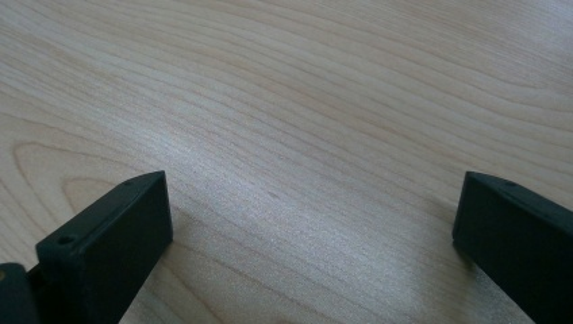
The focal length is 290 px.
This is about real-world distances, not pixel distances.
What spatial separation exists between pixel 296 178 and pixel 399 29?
93 mm

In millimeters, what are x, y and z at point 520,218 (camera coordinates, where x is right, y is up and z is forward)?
(51, -12, 64)

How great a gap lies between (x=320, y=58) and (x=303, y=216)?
0.073 metres

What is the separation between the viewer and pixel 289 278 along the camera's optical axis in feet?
0.296

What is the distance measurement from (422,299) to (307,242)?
0.038 metres

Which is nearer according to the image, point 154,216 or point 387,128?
point 154,216

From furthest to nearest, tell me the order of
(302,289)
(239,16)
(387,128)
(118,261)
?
(239,16), (387,128), (302,289), (118,261)

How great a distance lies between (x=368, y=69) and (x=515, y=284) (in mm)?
94

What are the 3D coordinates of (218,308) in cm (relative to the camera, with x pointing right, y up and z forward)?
(-2.0, -4.4, 8.7)

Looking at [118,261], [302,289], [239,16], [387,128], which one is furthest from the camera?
[239,16]

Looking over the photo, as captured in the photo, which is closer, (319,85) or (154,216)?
(154,216)

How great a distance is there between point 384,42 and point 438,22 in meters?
0.032

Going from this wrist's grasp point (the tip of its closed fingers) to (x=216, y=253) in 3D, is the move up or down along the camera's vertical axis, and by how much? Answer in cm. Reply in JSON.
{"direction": "down", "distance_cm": 2.3}

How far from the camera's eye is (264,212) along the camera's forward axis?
0.100 m

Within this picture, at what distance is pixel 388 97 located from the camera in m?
0.121

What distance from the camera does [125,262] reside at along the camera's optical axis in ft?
0.213

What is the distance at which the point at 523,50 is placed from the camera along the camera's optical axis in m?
0.133

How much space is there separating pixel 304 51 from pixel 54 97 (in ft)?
0.356

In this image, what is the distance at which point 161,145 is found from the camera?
11.2 cm

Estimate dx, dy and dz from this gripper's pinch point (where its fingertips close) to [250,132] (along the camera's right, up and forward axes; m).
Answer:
(-0.022, 0.018, 0.002)

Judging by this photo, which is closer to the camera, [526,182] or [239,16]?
[526,182]

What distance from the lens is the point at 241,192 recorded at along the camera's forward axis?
0.338 ft

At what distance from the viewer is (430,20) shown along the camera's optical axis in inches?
5.62

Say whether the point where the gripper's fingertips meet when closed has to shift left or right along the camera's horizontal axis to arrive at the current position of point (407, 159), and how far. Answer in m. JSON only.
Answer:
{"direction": "right", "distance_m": 0.036}

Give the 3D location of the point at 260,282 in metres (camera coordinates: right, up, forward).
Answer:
(-0.008, -0.037, 0.090)

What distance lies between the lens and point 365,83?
0.410 feet

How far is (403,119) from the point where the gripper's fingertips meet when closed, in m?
0.045
